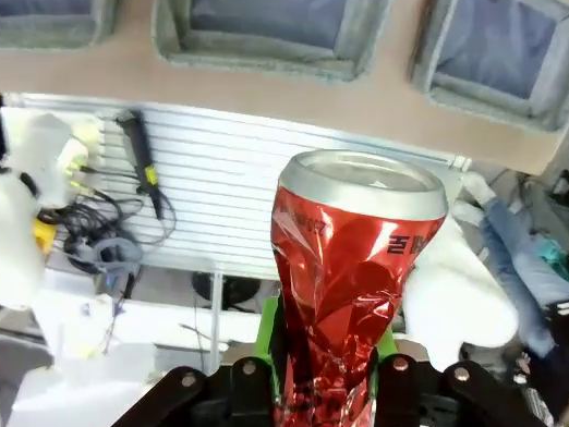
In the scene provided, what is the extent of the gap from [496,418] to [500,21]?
2.021 ft

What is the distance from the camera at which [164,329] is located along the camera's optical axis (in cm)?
100.6

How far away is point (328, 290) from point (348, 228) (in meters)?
0.018

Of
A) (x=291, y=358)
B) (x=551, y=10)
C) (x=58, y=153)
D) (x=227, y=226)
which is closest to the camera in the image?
(x=291, y=358)

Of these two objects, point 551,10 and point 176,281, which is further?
point 176,281

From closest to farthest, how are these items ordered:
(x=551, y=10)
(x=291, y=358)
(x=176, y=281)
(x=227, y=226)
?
(x=291, y=358), (x=551, y=10), (x=227, y=226), (x=176, y=281)

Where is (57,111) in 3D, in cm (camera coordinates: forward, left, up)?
(70.6, 47.0, 21.0)

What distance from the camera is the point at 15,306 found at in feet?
1.611

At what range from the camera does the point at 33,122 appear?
700 millimetres

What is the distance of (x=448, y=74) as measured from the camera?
1.837 ft

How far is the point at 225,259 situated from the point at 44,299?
50.7 cm

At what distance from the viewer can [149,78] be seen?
55.5 cm

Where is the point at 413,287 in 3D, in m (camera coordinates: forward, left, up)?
(0.600, -0.205, -0.117)

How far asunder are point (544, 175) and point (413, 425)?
2.080 metres

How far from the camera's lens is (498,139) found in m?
0.645

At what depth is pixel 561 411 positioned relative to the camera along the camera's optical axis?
3.381 ft

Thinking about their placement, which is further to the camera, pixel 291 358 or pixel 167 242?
pixel 167 242

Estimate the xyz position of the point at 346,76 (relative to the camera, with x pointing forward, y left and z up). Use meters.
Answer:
(0.506, -0.082, 0.184)

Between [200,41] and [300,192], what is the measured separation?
48.9cm

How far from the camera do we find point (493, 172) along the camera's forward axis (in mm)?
1734

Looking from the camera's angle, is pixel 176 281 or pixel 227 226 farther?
pixel 176 281

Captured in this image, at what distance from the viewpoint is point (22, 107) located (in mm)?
694

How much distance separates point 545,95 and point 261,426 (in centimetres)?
71.5
